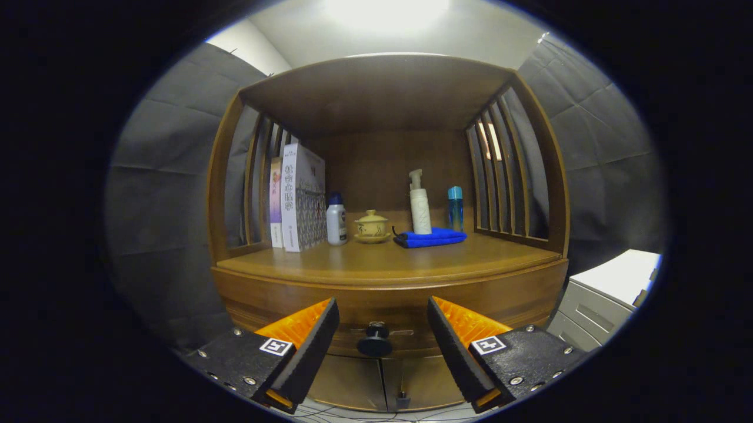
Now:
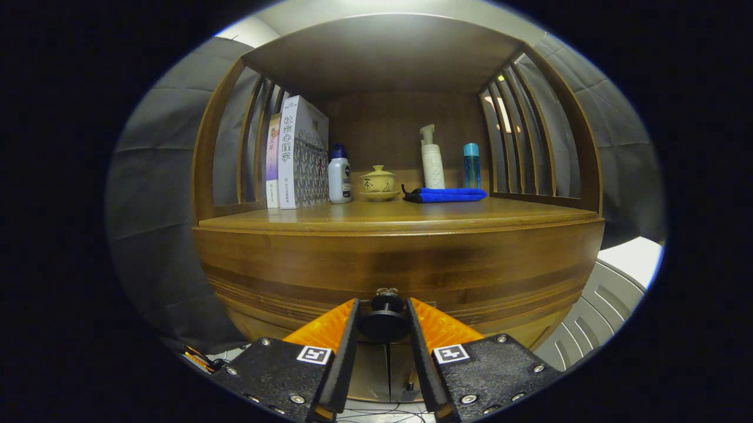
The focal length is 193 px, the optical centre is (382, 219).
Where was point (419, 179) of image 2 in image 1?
[408, 221]
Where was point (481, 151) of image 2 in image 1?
[465, 192]
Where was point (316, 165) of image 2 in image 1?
[315, 210]
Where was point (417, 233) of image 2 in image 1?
[396, 287]
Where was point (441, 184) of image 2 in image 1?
[427, 227]
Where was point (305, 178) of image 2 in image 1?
[306, 224]
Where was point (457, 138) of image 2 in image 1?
[443, 178]
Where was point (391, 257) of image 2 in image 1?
[378, 303]
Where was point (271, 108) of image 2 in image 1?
[271, 148]
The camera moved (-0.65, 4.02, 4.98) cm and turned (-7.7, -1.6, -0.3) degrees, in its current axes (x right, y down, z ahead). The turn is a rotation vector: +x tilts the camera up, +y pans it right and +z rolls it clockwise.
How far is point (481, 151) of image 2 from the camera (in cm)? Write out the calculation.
In image 1: (465, 192)
Lens distortion: too large to triangulate
Depth by eye: about 42.2 cm
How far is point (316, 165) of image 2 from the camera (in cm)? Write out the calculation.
In image 1: (315, 210)
Lens distortion: too large to triangulate
Depth by eye: about 34.7 cm
